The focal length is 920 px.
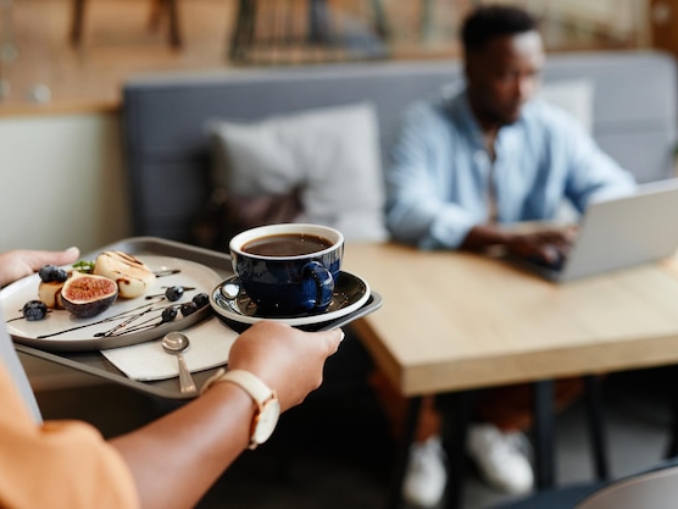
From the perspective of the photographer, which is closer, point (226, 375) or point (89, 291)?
point (226, 375)

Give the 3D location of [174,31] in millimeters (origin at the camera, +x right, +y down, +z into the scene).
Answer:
(-819, -1115, 4615)

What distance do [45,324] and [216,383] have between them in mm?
227

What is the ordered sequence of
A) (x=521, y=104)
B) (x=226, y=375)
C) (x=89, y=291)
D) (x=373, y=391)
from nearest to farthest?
1. (x=226, y=375)
2. (x=89, y=291)
3. (x=521, y=104)
4. (x=373, y=391)

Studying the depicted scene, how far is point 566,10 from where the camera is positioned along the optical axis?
3672 millimetres

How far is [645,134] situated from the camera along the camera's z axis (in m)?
3.11

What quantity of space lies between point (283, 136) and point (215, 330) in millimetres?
1987

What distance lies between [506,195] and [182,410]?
1727 mm

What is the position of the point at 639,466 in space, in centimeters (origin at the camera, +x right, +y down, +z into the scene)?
(79, 56, 243)

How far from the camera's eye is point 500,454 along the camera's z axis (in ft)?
7.73

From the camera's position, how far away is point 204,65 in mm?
4041

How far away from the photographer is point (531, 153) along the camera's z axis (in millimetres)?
2326

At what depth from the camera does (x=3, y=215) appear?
2.82 metres

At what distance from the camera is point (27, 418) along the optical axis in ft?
1.84

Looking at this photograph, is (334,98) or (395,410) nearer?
(395,410)

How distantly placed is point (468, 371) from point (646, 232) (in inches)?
22.1

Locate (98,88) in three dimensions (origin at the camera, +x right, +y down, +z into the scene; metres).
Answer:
(-0.85, -0.58, 3.25)

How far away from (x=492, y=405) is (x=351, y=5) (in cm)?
249

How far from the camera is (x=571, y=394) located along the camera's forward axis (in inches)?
94.0

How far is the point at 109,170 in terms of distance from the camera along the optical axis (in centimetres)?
291

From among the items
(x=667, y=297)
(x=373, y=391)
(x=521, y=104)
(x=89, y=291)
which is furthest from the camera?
(x=373, y=391)

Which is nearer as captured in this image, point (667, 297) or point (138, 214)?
point (667, 297)

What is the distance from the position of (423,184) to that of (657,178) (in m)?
1.30
